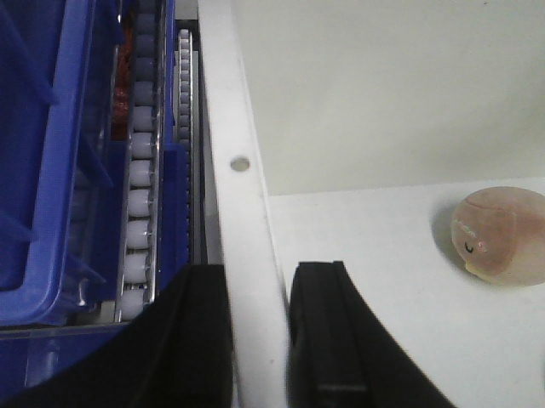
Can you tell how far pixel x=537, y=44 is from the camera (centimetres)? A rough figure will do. I'd estimate 28 cm.
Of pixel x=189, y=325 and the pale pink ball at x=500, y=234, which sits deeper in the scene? The pale pink ball at x=500, y=234 is further.
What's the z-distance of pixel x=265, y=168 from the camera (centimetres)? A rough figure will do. 34 cm from the camera.
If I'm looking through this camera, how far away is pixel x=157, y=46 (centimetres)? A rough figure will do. It's about 52 cm away.
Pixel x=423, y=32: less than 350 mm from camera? yes
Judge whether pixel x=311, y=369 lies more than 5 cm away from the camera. yes
